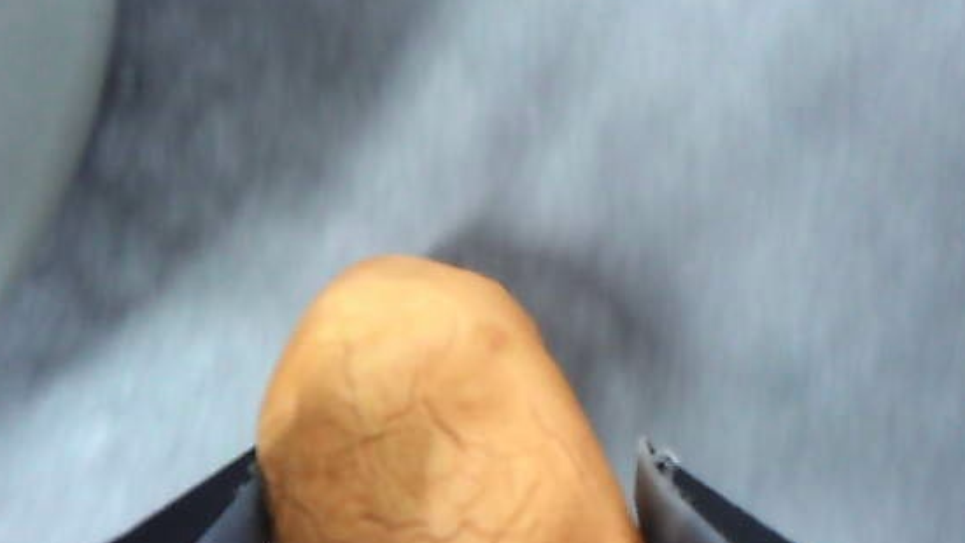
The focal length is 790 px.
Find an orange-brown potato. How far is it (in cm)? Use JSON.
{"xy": [454, 535], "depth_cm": 9.4}
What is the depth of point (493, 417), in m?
0.102
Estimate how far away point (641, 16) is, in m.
0.168
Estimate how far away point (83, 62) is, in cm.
13.8
